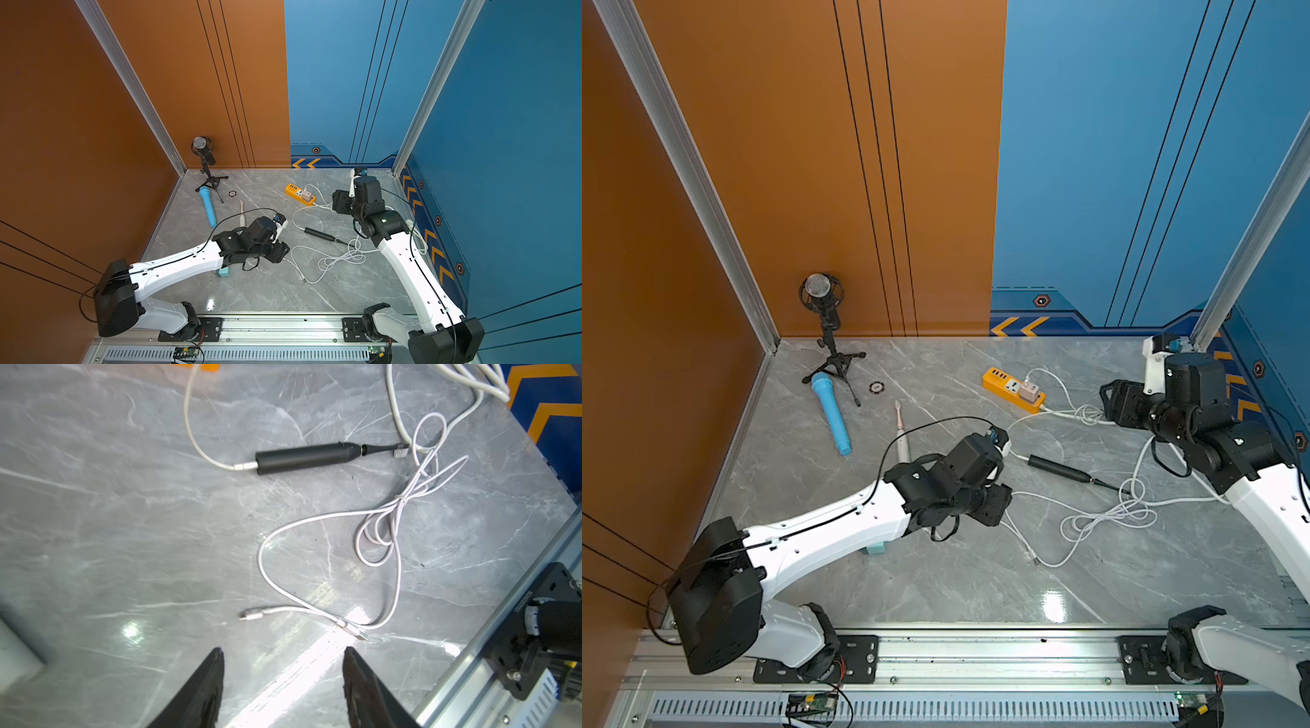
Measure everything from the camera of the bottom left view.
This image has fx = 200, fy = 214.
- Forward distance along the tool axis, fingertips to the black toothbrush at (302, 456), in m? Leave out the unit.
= 0.197
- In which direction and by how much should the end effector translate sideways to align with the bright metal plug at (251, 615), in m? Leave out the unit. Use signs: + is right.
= -0.034
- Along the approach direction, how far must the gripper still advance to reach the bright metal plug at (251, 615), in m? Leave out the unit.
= 0.096
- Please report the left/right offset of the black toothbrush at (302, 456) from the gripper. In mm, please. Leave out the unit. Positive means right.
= 21
